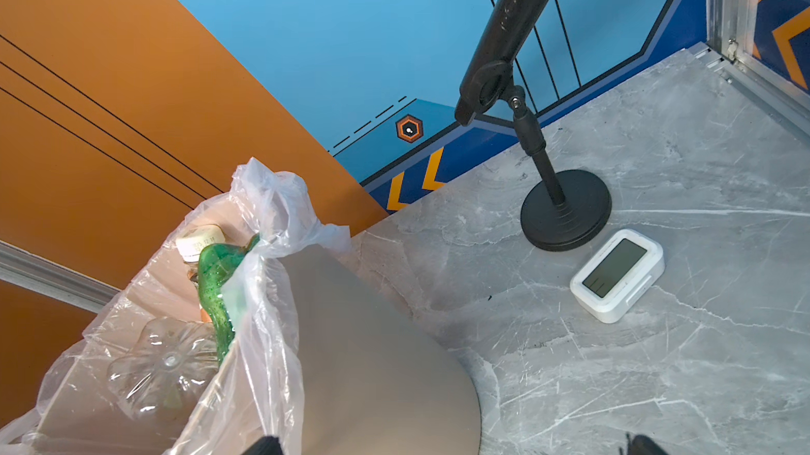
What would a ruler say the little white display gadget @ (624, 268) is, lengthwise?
Roughly 9.2 cm
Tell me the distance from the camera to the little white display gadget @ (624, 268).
Roughly 34.9 cm
